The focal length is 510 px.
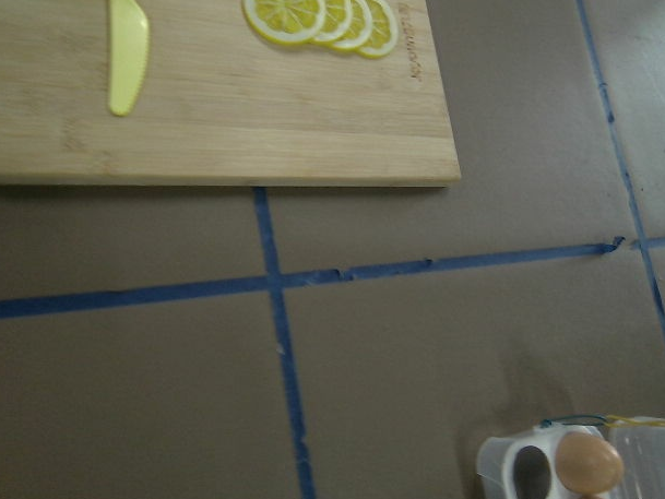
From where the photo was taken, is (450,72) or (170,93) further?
(450,72)

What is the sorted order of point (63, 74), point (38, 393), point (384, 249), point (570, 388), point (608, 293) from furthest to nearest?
point (608, 293) > point (570, 388) > point (384, 249) > point (63, 74) > point (38, 393)

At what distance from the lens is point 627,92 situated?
56.0 centimetres

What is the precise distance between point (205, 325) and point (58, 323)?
0.269ft

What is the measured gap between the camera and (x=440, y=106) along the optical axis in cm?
42.1

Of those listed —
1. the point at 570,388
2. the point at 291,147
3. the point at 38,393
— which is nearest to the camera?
the point at 38,393

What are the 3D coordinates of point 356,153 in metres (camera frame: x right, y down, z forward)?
(0.018, -0.071, 0.376)

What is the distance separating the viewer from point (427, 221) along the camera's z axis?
16.11 inches

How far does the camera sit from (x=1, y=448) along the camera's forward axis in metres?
0.266

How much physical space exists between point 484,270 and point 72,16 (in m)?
0.346

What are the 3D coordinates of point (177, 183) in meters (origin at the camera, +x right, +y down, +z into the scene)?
(-0.100, -0.042, 0.328)

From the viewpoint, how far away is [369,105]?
0.391 metres

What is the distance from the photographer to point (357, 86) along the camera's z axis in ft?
1.277

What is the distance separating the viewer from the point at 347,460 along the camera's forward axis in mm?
341

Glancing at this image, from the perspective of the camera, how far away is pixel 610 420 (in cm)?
38.2

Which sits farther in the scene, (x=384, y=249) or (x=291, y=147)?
(x=384, y=249)

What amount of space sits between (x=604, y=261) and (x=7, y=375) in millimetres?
489

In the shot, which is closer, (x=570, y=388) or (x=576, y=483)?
(x=576, y=483)

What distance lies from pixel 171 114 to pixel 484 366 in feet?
0.972

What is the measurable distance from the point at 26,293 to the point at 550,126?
462 mm

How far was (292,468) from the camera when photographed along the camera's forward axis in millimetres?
325

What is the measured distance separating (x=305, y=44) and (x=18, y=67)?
18.8 cm

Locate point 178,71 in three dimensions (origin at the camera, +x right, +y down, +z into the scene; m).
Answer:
(-0.100, -0.116, 0.332)
